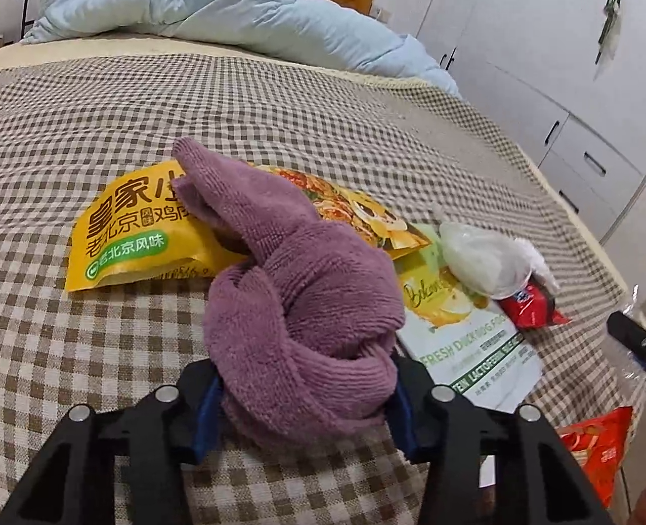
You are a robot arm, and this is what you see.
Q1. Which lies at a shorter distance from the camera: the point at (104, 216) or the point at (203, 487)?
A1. The point at (203, 487).

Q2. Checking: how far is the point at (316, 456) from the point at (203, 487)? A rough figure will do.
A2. 2 inches.

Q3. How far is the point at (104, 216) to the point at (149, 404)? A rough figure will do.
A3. 4 inches.

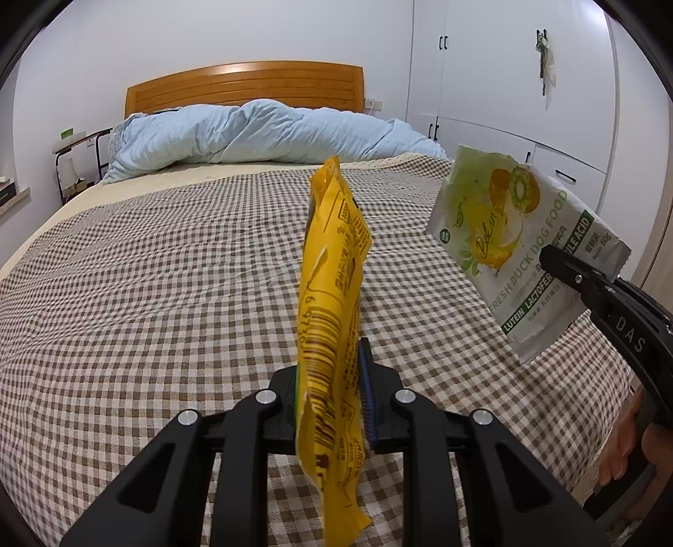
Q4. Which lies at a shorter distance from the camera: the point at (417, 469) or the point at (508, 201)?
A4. The point at (417, 469).

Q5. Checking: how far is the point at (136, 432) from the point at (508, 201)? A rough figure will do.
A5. 12 inches.

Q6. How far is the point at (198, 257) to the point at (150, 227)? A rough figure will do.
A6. 7 inches.

